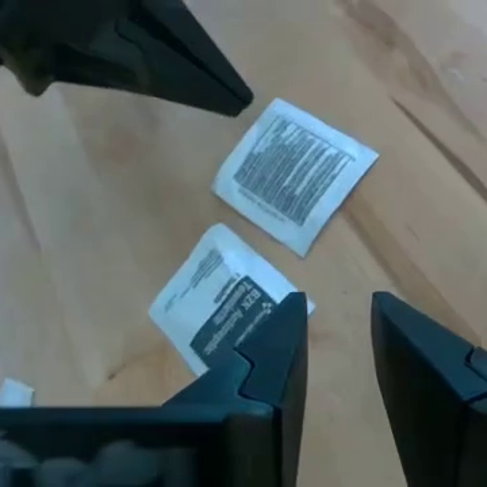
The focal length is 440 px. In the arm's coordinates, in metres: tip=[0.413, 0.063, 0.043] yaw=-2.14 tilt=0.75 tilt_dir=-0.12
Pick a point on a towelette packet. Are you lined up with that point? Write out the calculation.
Towelette packet: pixel (225, 300)
Spot straight below the gripper: (391, 334)
Offset right in the image ≈ -0.065 m
Offset up in the image ≈ 0.014 m
Image right, in the arm's axes = (cos(yaw), sin(yaw)) = (cos(-2.14), sin(-2.14)) = (-0.539, -0.842)
Image up, in the arm's axes = (-sin(yaw), cos(yaw)) = (0.842, -0.539)
Move = offset right × image right + offset up × image up = -0.065 × (-0.539, -0.842) + 0.014 × (0.842, -0.539) = (0.047, 0.047) m
New position = tip + move = (0.413, 0.063) + (0.047, 0.047) = (0.460, 0.110) m
Length of the move = √(0.047² + 0.047²) = 0.066 m
Lined up (within 0.02 m)? 0.066 ≥ 0.02, so no
